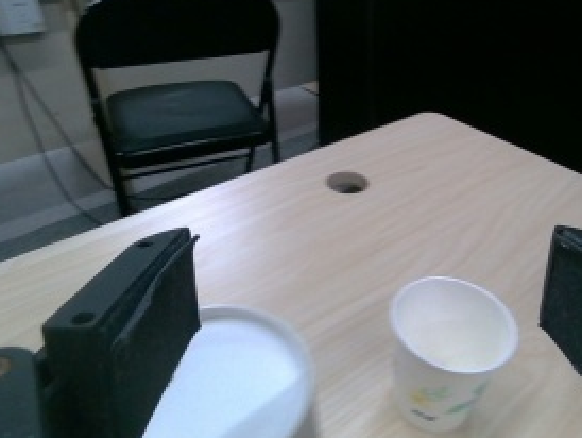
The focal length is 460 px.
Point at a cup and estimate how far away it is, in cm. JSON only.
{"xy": [449, 351], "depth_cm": 31.3}
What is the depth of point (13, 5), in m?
1.119
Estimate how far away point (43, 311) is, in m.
0.363
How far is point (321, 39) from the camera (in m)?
1.436
